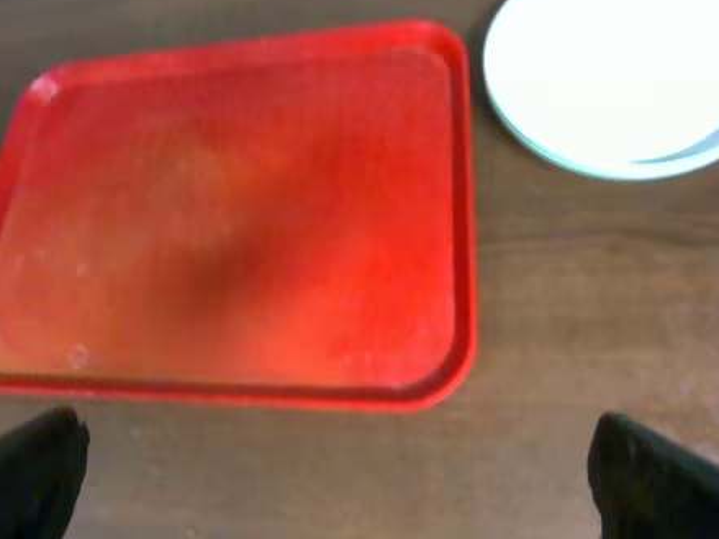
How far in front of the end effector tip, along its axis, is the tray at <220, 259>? That'd be 28.7 centimetres.
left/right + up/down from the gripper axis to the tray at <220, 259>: Go 8.8 centimetres left and 10.8 centimetres down.
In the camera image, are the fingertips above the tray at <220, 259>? No.
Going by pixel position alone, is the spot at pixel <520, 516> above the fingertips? No.
